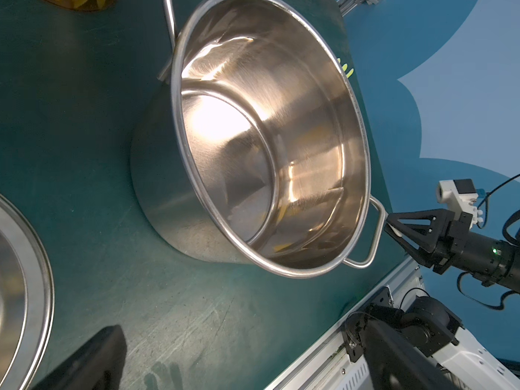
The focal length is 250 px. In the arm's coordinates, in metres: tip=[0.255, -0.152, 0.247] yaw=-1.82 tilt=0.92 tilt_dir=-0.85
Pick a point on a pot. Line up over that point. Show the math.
Pot: at (251, 166)
Spot straight below the gripper: (121, 273)
Gap right in the image ≈ 0.179 m
Gap up in the image ≈ 0.147 m
Image right, in the arm's axes = (cos(yaw), sin(yaw)) = (cos(-1.82), sin(-1.82)) = (-0.247, -0.969)
Image up, in the arm's axes = (-sin(yaw), cos(yaw)) = (0.969, -0.247)
Move = gap right · image right + gap up · image up = 0.179 · (-0.247, -0.969) + 0.147 · (0.969, -0.247) = (0.098, -0.210) m
New position = tip + move = (0.255, -0.152) + (0.098, -0.210) = (0.353, -0.362) m
Distance to move = √(0.098² + (-0.210)²) = 0.232 m
Lined up to begin with (within 0.02 m)? 0.232 ≥ 0.02, so no
